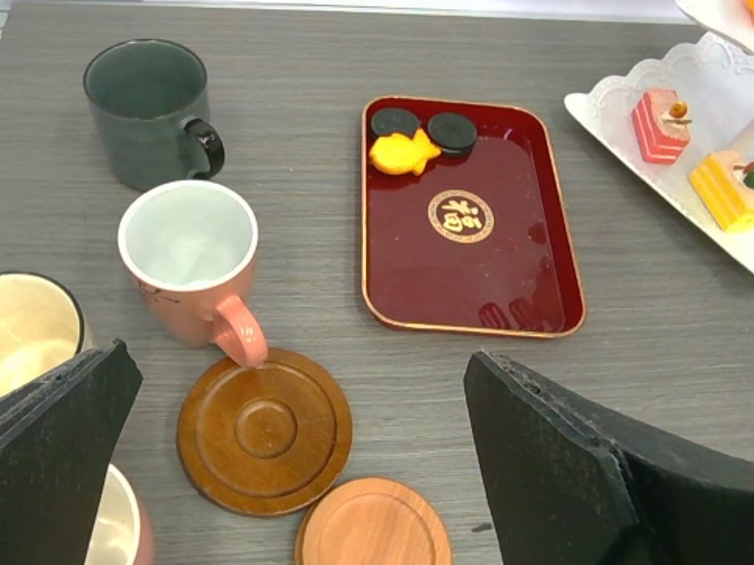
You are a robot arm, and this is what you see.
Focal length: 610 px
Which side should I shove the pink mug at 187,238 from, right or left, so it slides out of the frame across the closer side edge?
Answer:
right
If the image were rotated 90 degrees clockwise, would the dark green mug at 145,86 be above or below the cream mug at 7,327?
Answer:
below
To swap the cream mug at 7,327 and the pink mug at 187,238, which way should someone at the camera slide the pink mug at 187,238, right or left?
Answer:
left
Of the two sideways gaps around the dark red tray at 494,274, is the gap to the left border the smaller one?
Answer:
no
